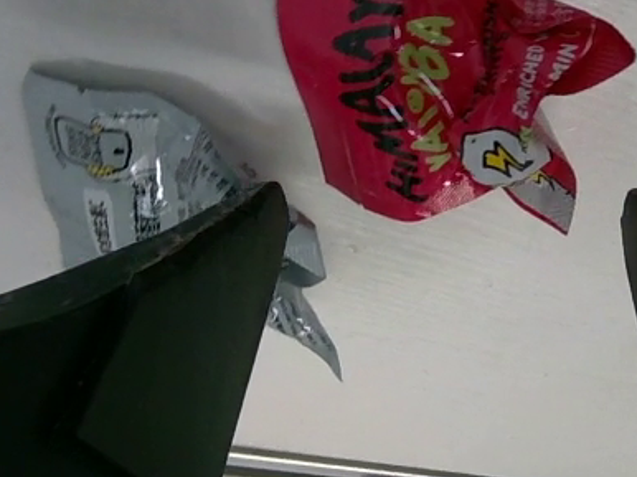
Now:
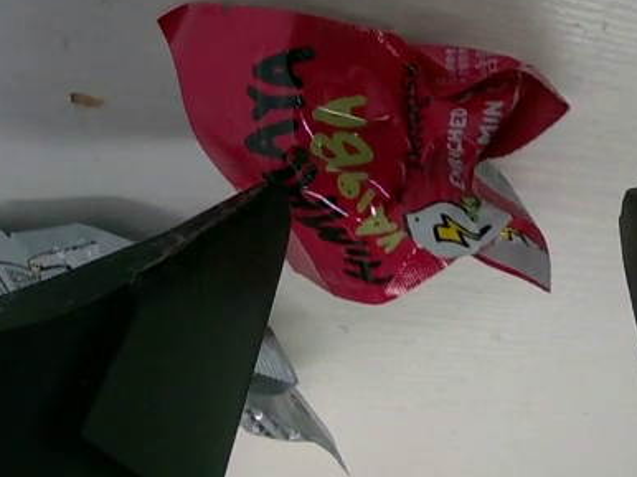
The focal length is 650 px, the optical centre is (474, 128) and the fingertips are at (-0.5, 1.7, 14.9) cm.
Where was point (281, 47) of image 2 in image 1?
out of view
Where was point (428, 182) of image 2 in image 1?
[493, 107]
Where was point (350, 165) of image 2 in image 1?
[428, 78]
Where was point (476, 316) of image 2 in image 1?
[475, 259]
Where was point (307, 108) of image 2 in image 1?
[404, 18]
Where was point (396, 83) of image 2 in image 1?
[478, 16]
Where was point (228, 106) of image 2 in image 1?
[325, 5]
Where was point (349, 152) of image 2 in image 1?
[429, 66]
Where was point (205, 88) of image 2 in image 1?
out of view
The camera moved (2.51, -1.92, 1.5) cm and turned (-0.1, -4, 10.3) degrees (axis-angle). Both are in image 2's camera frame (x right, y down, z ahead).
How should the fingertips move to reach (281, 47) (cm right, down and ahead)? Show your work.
Match in image 1: out of view, so can't triangulate
Depth by eye ≈ 13.5 cm
Right of the camera = (x − centre x) × depth ÷ focal length = (281 − 474) × 13.5 ÷ 650 = -4.0 cm
Down from the camera = (y − centre y) × depth ÷ focal length = (47 − 128) × 13.5 ÷ 650 = -1.7 cm
From the fingertips = (right, down, depth) − fingertips = (-4.0, -1.7, 13.5) − (-0.5, 1.7, 14.9) = (-3.5, -3.4, -1.4) cm
Between the fingers? no
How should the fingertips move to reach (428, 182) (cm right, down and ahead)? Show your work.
Match in image 1: (493, 107)
Lens distortion: small
Corrected for the turn = (493, 107) rotated by (0.1, 4, -10.3) degrees = (534, 99)
Disparity in x = 534 − 428 = 106 px
Pixels from centre = 534 − 474 = 60 px
Depth = (focal length × move right − pixels from centre × move ahead) ÷ disparity = (650 × 2.51 − 60 × 1.5) ÷ 106 = (1631.5 − 90) ÷ 106 = 1541.5 ÷ 106 = 14.5 cm
Right of the camera = (x − centre x) × depth ÷ focal length = (428 − 474) × 14.5 ÷ 650 = -1.0 cm
Down from the camera = (y − centre y) × depth ÷ focal length = (182 − 128) × 14.5 ÷ 650 = 1.2 cm
From the fingertips = (right, down, depth) − fingertips = (-1.0, 1.2, 14.5) − (-0.5, 1.7, 14.9) = (-0.5, -0.5, -0.4) cm
Between the fingers? yes
